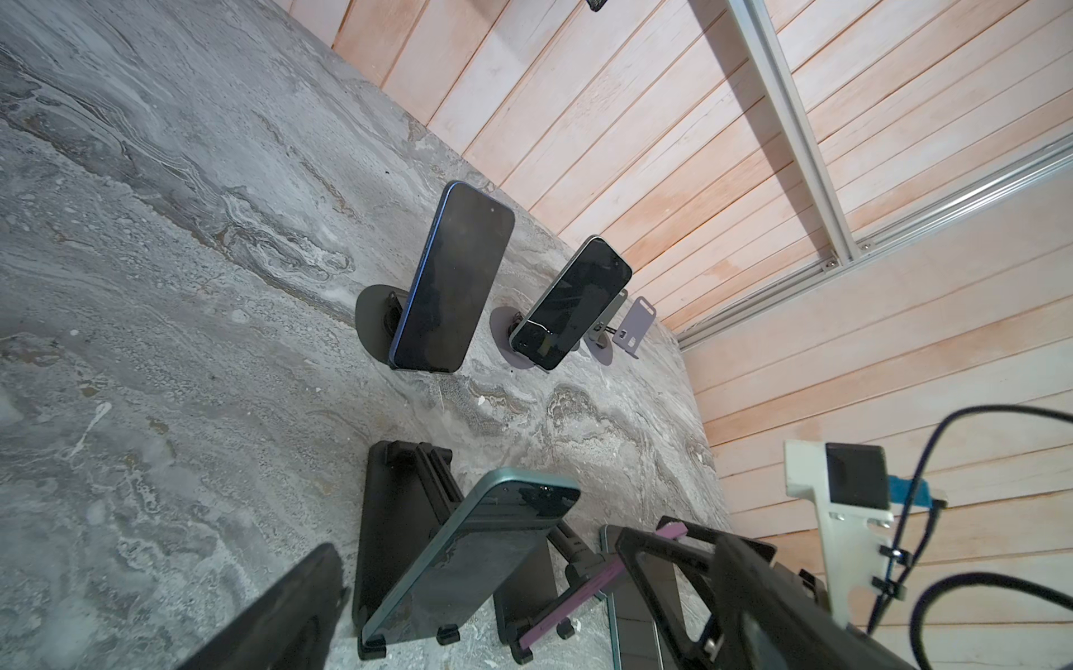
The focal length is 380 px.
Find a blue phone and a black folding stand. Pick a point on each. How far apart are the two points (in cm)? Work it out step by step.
Blue phone: at (471, 231), depth ≈ 28.9 cm
Black folding stand: at (411, 489), depth ≈ 29.2 cm
Difference in the image plane ≈ 19.3 cm
Depth difference = 29.2 - 28.9 = 0.3 cm
Distance = √(difference in the image plane² + depth difference²) = √(19.3² + 0.3²) = 19.3 cm
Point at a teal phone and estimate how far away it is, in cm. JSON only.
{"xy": [516, 503], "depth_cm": 19.3}
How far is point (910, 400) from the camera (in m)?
0.640
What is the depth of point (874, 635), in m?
0.573
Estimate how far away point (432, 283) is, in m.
0.286
